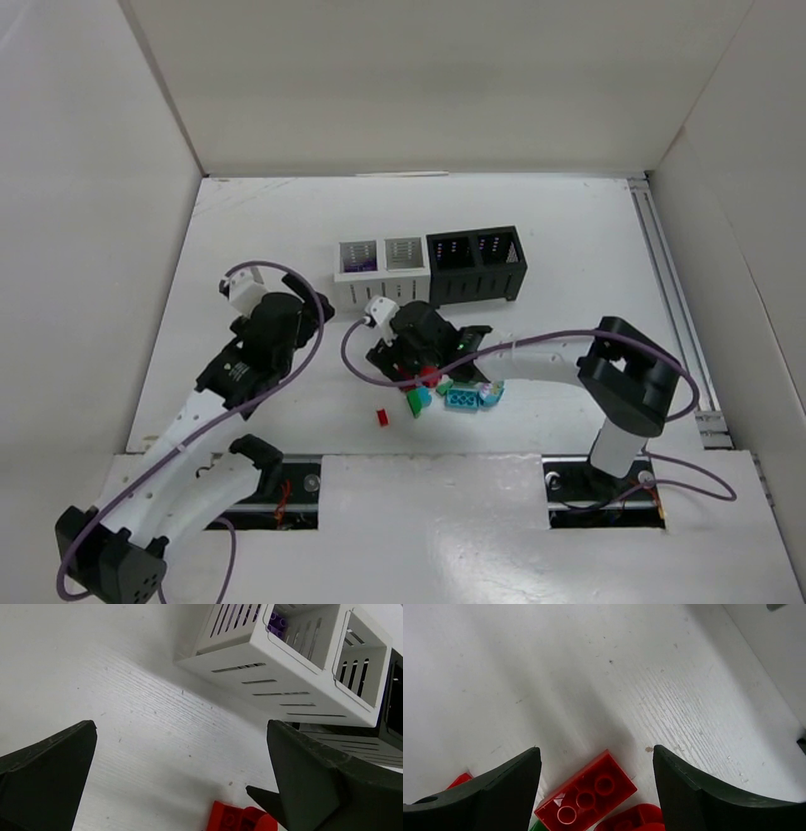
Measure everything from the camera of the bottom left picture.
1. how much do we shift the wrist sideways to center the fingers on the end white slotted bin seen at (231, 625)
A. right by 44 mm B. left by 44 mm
A
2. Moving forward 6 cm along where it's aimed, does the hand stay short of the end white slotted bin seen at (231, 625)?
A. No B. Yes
B
